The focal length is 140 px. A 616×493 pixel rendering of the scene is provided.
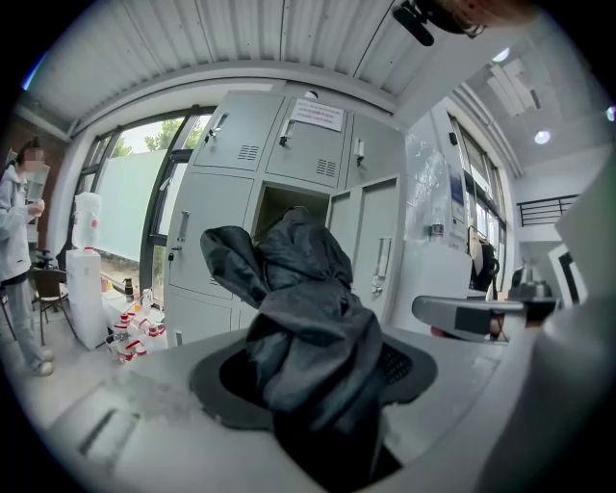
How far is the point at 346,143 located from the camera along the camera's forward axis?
1.624 ft

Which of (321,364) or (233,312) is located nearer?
(321,364)

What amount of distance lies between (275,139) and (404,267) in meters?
0.711

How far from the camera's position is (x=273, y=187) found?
0.477 meters

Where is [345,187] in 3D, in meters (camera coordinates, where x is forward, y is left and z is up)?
(0.492, -0.125, 0.218)

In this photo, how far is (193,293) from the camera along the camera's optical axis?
0.406 metres

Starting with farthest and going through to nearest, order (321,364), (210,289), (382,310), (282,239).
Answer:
1. (210,289)
2. (382,310)
3. (282,239)
4. (321,364)

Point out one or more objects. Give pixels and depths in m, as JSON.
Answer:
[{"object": "umbrella", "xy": [308, 328], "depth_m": 0.071}]

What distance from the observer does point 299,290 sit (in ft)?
0.291

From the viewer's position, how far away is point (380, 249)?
0.306m

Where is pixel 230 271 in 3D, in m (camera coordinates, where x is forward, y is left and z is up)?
(0.092, 0.054, -0.016)

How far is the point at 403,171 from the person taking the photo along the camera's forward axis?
534 millimetres

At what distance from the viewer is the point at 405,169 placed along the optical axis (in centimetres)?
53.7

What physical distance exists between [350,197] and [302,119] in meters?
0.401

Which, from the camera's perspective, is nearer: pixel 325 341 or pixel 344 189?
pixel 325 341

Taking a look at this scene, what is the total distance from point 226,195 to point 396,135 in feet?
2.608

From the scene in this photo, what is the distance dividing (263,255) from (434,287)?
679 millimetres

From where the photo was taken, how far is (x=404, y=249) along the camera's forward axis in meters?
0.549
